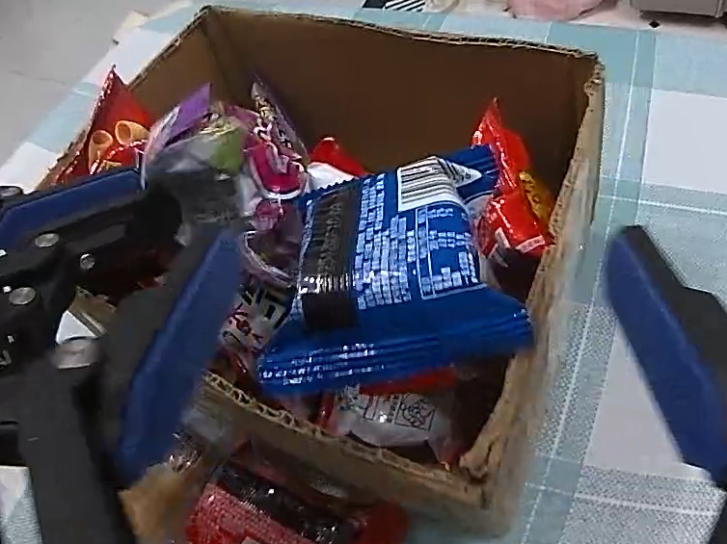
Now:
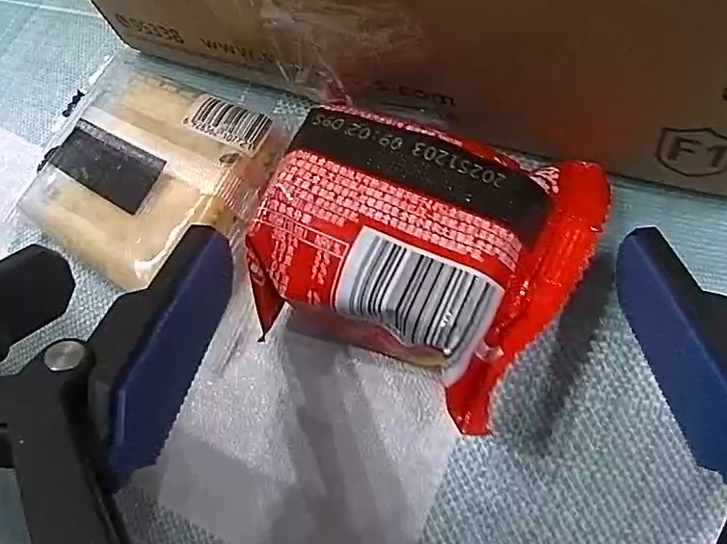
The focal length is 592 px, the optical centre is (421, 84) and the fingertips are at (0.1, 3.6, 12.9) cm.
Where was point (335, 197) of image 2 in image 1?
[230, 518]
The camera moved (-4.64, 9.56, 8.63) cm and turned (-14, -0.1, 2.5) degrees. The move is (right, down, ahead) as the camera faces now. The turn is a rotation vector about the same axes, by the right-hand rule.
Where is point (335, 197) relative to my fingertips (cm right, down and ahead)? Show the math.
In image 1: (230, 518)
Lens distortion: too large to triangulate
Estimated depth ≈ 11.4 cm
Right of the camera = (x - centre x) · depth / focal length = (335 - 421) · 11.4 / 592 = -1.7 cm
Down from the camera = (y - centre y) · depth / focal length = (197 - 84) · 11.4 / 592 = 2.2 cm
Offset = (right, down, depth) - fingertips = (-1.7, 2.2, 11.4) - (0.1, 3.6, 12.9) = (-1.8, -1.4, -1.5) cm
Would the fingertips close on that exact spot? maybe
